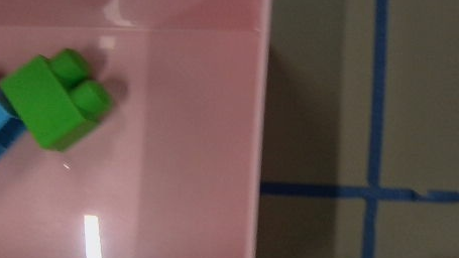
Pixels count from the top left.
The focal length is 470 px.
Is the green block at column 60, row 103 narrow enough for the jaws at an opening of 0.03 metres? Answer yes or no.
Answer:
no
State which way the green block at column 60, row 103 must move sideways for it to be horizontally centred in the photo.
Answer:
right
